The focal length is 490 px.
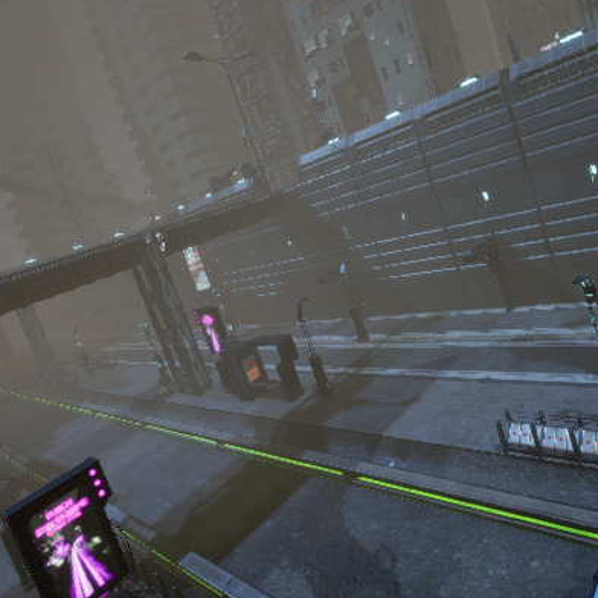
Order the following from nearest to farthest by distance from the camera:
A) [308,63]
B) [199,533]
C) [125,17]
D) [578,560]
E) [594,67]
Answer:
[578,560] → [199,533] → [594,67] → [308,63] → [125,17]

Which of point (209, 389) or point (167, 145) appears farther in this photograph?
point (167, 145)

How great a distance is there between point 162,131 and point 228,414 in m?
57.1

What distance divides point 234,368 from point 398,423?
12.1 m

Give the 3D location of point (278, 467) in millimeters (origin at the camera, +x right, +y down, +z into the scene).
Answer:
(-985, 8099, 24582)

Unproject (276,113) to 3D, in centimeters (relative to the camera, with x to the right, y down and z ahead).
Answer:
(-248, -2111, 5368)

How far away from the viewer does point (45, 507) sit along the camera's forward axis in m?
12.7

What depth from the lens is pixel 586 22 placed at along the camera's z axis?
3483cm

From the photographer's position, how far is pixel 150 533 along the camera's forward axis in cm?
2161

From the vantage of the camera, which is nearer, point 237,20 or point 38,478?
point 38,478

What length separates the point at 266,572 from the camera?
18.1 meters

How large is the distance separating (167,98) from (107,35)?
53.6 ft

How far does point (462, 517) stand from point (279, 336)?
46.2ft

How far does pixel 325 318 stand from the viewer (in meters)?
43.7

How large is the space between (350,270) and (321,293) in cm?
478

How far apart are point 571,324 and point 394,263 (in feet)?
43.6

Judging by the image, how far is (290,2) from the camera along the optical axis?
163 feet

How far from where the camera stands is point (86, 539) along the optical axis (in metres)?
13.3

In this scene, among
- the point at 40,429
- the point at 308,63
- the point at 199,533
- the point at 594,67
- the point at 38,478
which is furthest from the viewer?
the point at 308,63

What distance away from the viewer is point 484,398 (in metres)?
21.8

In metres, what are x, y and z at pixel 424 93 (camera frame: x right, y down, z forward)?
(11.74, -19.21, 43.89)

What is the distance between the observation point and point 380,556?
16920mm

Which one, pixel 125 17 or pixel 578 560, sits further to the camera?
pixel 125 17
